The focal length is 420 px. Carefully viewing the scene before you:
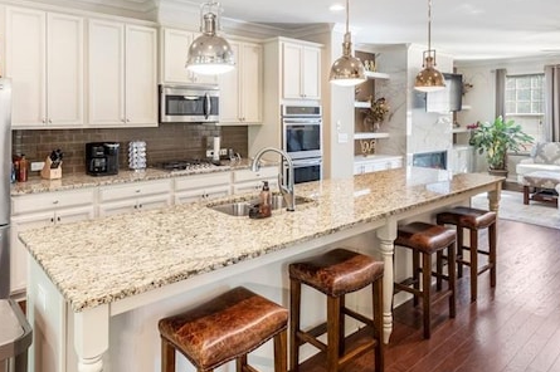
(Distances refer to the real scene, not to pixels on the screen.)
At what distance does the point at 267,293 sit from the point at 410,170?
266 centimetres

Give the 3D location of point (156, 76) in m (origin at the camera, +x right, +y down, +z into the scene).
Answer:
(-1.24, -1.11, 4.10)

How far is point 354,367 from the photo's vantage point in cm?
263

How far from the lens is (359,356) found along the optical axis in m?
2.37

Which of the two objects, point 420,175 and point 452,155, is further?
point 452,155

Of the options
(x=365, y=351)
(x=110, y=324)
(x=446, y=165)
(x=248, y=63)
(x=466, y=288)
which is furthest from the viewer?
(x=446, y=165)

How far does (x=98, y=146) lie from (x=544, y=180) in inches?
279

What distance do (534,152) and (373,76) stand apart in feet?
12.6

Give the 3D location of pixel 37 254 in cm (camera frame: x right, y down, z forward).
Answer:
(-99, 28, 165)

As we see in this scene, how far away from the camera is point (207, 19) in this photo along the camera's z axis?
88.1 inches

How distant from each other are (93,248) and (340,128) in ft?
14.2

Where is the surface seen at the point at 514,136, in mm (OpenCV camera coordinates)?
(4551, -1001, 8829)

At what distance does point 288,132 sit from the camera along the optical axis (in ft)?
16.6

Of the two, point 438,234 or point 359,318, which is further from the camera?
point 438,234

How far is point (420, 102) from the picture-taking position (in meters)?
7.22

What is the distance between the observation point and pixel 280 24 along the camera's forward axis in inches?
211

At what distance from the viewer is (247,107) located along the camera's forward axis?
500cm

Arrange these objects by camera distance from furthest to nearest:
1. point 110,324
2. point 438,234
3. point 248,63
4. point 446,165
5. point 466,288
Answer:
point 446,165 > point 248,63 > point 466,288 > point 438,234 > point 110,324

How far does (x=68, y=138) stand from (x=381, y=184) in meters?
2.86

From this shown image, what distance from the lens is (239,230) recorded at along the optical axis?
2079 millimetres

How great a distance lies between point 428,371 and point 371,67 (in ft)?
17.6

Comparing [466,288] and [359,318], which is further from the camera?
[466,288]

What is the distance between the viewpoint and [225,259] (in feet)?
5.56
